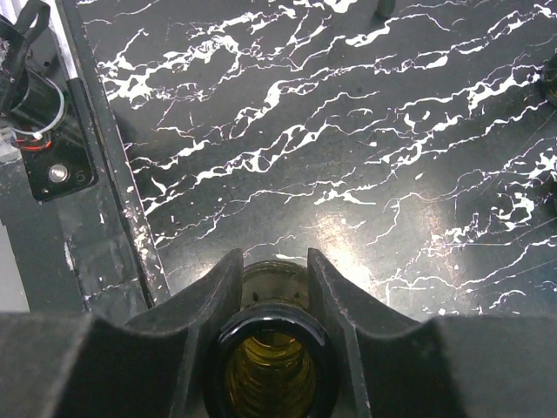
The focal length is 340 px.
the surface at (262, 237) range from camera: 0.36 meters.
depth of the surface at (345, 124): 0.37 meters.
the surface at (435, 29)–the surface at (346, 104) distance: 0.14 meters.
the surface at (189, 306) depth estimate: 0.08 meters.
